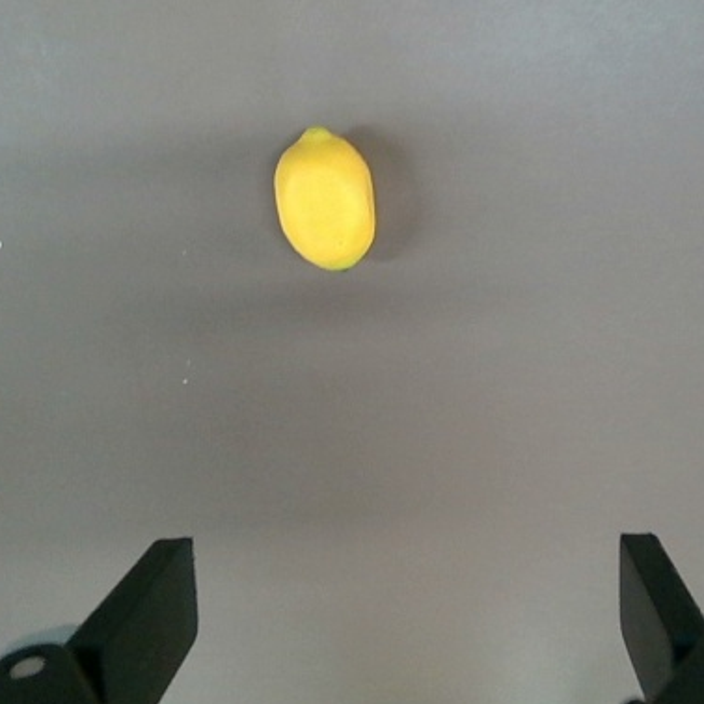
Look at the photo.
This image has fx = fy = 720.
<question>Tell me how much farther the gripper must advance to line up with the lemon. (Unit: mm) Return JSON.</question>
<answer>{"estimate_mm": 285}</answer>
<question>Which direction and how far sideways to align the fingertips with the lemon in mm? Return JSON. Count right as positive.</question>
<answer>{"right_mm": -65}</answer>
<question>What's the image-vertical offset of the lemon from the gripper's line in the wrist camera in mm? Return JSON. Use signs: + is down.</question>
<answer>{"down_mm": -92}</answer>
